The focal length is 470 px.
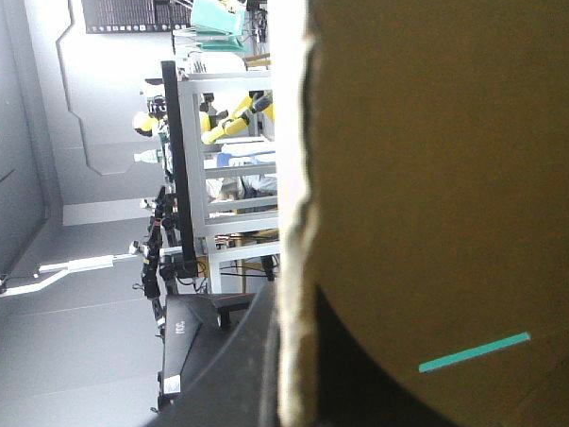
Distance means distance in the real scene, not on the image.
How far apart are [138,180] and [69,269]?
3.35 m

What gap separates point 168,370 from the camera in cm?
138.0

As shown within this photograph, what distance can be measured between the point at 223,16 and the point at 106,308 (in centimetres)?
244.9

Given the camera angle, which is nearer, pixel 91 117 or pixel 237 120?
pixel 237 120

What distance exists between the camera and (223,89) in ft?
5.78

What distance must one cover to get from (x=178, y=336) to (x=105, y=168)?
4249mm

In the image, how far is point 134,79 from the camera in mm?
5052

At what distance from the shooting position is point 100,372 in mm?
3325

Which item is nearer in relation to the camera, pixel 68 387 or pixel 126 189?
pixel 68 387

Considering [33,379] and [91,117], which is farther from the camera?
[91,117]

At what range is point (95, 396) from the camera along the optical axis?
124.97 inches

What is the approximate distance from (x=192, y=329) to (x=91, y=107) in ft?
13.90

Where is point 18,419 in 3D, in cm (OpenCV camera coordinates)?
(-167.3, 129.6, 302.7)

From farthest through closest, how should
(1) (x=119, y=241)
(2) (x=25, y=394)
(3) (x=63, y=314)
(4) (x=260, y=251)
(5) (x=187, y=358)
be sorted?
(1) (x=119, y=241) → (3) (x=63, y=314) → (2) (x=25, y=394) → (4) (x=260, y=251) → (5) (x=187, y=358)

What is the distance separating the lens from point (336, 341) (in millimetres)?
88

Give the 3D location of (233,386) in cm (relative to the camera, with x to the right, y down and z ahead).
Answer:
(-0.8, 2.7, 7.4)

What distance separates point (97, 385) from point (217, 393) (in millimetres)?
3586

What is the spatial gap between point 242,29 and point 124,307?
7.769 ft

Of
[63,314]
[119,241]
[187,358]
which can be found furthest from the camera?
[119,241]

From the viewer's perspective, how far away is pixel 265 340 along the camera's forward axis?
8.9 centimetres

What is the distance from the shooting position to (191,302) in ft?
5.38

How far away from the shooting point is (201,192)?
184.2 centimetres

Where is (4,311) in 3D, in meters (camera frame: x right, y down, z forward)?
(-2.237, 0.778, 3.815)
